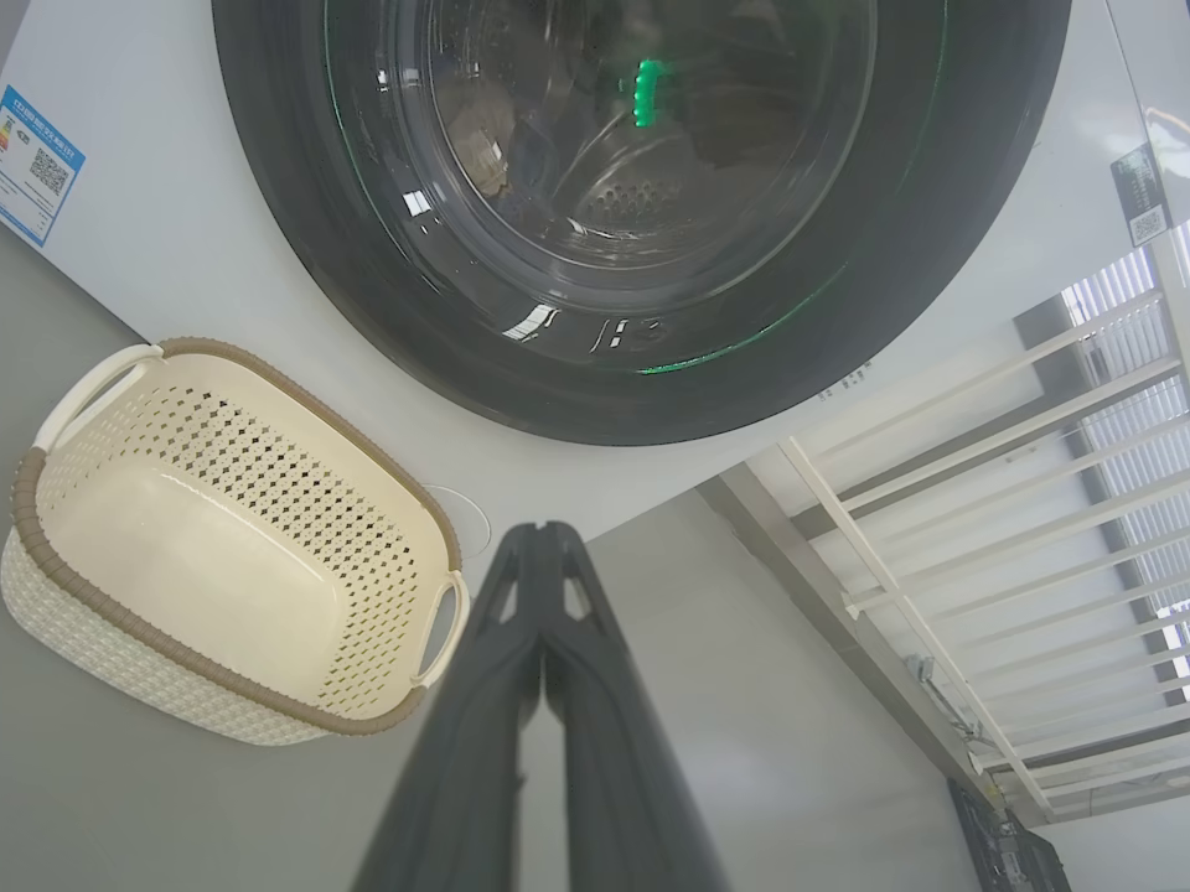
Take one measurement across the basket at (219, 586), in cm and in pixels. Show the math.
True span ≈ 23.3 cm
Endpoints: (149, 704), (327, 408)
Apparent span = √((327 - 149)² + (704 - 408)²) = 345 px
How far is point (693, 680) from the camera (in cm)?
98.6
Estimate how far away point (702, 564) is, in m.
1.246
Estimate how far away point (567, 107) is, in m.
0.410
